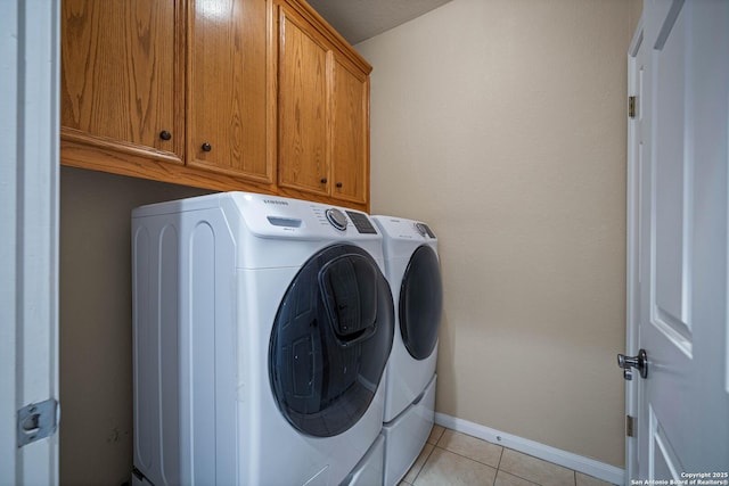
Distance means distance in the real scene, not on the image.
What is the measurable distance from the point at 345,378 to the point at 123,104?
3.45 ft

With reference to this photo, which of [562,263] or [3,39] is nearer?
[3,39]

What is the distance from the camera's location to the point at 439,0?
5.48 ft

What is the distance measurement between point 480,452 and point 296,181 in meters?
1.75

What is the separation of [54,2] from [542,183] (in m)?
1.77

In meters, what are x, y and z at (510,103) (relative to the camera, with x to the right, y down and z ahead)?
(0.81, -0.78, 1.54)

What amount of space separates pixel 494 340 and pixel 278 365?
1346mm

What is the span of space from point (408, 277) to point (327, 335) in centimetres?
58

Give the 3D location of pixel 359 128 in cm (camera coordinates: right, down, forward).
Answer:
(-3, -77, 186)

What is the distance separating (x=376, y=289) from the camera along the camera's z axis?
1.01 m

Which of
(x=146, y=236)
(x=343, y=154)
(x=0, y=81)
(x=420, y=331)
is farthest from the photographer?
(x=343, y=154)

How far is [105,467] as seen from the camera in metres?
1.05

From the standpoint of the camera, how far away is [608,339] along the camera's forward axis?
133 cm

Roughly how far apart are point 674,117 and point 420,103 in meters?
1.46

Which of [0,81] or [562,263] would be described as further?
[562,263]

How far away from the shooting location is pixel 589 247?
1.38 m

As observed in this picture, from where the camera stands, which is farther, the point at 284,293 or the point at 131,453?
the point at 131,453

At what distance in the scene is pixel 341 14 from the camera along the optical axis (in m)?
1.75

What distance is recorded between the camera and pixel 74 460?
0.99 meters

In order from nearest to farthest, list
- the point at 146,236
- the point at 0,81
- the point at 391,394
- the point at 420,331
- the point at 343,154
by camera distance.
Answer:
the point at 0,81, the point at 146,236, the point at 391,394, the point at 420,331, the point at 343,154

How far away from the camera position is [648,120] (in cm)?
72

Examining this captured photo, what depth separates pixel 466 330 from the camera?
1.68 meters

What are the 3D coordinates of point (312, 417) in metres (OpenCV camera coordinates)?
(-0.15, 0.50, 0.79)
